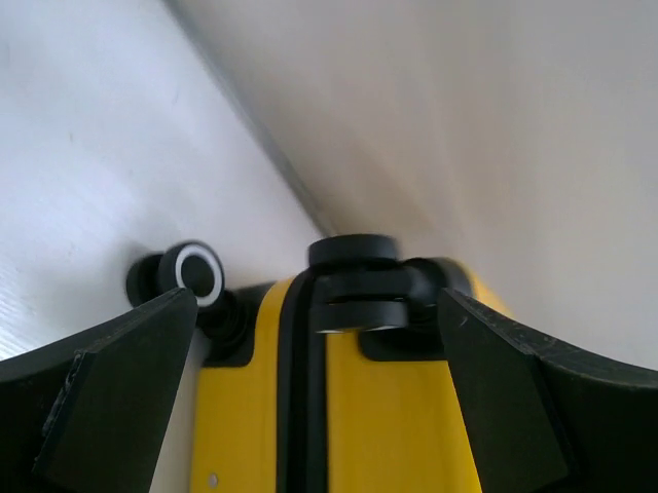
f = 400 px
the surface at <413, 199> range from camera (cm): 55.1
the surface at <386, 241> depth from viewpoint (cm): 22.4
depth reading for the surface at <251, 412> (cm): 27.4
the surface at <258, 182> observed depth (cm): 46.4
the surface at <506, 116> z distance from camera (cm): 42.9
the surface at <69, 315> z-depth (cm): 26.0
